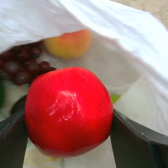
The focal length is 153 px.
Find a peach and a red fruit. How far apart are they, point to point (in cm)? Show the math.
Peach: pixel (69, 43), depth ≈ 23.3 cm
Red fruit: pixel (69, 110), depth ≈ 9.8 cm
Offset across the image ≈ 8.1 cm
Depth offset = 23.3 - 9.8 = 13.5 cm
Straight-line distance = √(offset across the image² + depth offset²) = √(8.1² + 13.5²) = 15.7 cm
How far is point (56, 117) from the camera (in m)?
0.098
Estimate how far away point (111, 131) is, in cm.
12.7
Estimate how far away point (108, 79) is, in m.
0.275
